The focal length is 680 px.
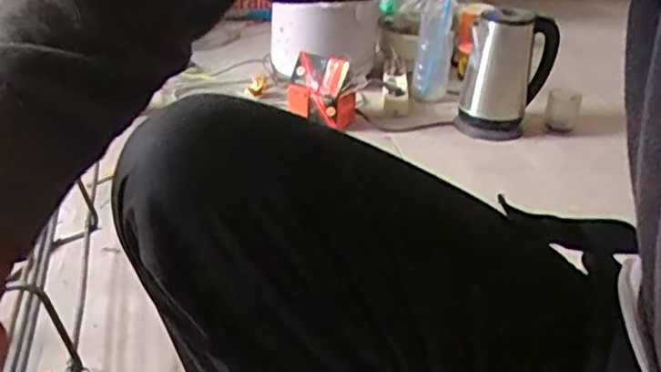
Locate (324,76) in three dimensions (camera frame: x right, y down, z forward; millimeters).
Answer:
(-12, -223, 1393)

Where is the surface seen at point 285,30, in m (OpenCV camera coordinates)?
(-0.102, -0.352, 1.554)

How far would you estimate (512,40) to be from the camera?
4.415 feet

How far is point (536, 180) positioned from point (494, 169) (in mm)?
90

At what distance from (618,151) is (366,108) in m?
0.545

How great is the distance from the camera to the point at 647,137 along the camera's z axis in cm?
28.5

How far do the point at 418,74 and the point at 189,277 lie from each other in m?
1.323

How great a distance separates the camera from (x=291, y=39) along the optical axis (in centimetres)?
157.8

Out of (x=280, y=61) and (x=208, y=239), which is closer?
(x=208, y=239)

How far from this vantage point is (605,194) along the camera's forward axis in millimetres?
1234

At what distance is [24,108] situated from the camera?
0.256m

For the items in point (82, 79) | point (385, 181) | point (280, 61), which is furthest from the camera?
point (280, 61)

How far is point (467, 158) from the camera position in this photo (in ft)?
4.634

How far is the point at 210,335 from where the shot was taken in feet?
1.245

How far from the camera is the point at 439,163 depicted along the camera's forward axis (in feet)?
4.655

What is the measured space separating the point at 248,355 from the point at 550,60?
3.905 feet

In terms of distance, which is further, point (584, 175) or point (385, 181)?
point (584, 175)

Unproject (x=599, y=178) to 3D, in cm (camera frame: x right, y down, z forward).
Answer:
(49.6, -1.4, 126.2)

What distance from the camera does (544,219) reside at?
0.449 m

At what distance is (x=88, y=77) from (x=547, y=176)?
117.4 centimetres

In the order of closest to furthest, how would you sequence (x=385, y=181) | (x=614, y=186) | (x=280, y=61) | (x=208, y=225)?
(x=208, y=225) → (x=385, y=181) → (x=614, y=186) → (x=280, y=61)

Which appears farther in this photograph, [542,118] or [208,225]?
[542,118]

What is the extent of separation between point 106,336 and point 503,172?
836mm
